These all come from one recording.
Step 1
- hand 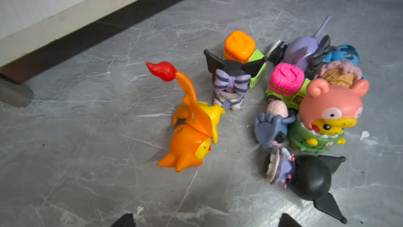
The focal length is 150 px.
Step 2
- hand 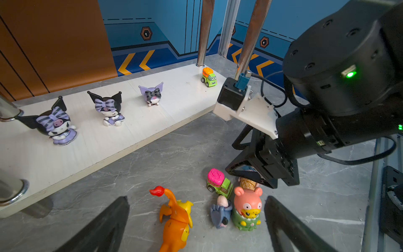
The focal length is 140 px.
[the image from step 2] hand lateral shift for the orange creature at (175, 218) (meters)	left 0.028
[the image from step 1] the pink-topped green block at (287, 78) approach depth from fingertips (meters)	0.092
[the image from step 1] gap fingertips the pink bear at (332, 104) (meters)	0.121
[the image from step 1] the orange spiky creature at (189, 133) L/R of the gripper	left
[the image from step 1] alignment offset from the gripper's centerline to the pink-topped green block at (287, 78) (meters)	right 0.079 / up 0.066
